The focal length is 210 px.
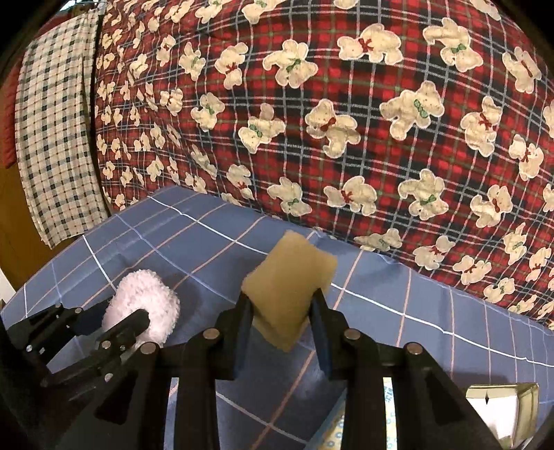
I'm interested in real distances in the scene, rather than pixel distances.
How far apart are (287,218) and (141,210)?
303mm

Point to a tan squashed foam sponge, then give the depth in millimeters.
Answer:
(287, 280), 115 millimeters

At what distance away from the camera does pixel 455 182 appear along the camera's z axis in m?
0.19

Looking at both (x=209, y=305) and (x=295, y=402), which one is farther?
(x=209, y=305)

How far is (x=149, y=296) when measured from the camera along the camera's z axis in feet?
0.46

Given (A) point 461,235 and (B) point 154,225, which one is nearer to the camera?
(A) point 461,235

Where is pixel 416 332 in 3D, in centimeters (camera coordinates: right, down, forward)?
(16.9, 11.6, 20.5)

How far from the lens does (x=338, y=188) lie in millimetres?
275

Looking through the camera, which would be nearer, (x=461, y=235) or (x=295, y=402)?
(x=295, y=402)

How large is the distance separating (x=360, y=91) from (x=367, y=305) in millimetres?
255

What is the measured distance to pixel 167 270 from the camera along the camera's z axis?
25.7 cm

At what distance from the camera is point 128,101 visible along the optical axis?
0.42 metres

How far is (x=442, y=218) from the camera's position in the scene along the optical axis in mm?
225

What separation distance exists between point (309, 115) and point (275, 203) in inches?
6.29

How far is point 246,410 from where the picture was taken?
13.8 cm

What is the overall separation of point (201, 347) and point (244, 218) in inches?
12.16

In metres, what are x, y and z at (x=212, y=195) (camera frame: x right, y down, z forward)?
(-0.144, -0.092, 0.433)

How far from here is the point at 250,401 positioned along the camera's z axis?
0.476 feet
